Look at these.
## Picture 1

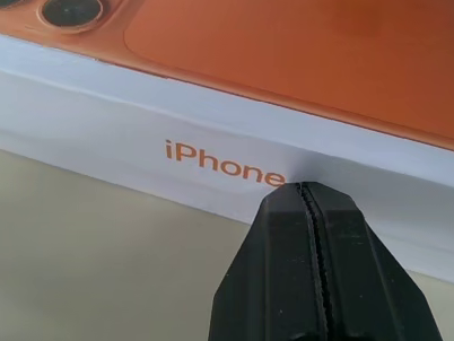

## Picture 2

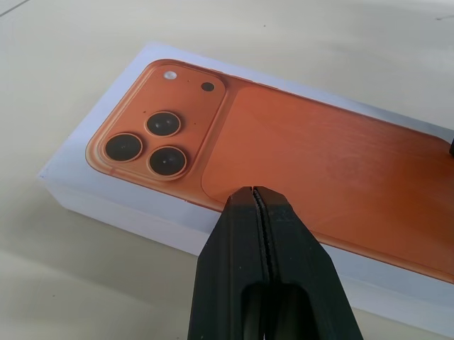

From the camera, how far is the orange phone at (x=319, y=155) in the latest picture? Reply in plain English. Approximately 11.9 centimeters.
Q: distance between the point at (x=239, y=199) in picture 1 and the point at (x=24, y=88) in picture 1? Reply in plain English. ~5.5 centimeters
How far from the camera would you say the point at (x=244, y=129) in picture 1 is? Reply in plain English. It's 8.9 centimeters away.
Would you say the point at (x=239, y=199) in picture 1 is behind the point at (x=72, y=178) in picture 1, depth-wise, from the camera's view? no
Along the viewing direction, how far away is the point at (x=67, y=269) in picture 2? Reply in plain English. Close to 11.2 centimeters.
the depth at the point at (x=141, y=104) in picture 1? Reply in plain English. Around 9.2 centimeters.
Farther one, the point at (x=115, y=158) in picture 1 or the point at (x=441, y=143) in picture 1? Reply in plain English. Probably the point at (x=115, y=158) in picture 1.
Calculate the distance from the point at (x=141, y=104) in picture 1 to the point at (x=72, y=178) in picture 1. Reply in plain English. Close to 5.8 centimeters.
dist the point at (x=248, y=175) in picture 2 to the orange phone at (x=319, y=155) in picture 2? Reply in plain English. Straight line: 3.3 centimeters.
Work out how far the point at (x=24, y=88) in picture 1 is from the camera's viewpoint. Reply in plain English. It's roughly 9.9 centimeters from the lens.
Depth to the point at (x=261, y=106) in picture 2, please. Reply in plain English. Depth: 12.9 centimeters.
